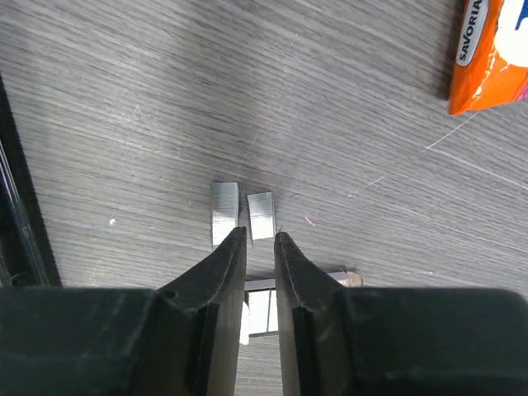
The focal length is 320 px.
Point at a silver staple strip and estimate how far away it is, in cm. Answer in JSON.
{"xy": [224, 193], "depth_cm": 15.0}
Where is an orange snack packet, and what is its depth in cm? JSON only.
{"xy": [490, 73], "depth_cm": 11.7}
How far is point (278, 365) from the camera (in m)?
0.232
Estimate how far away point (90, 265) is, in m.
0.159
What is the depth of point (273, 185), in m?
0.154
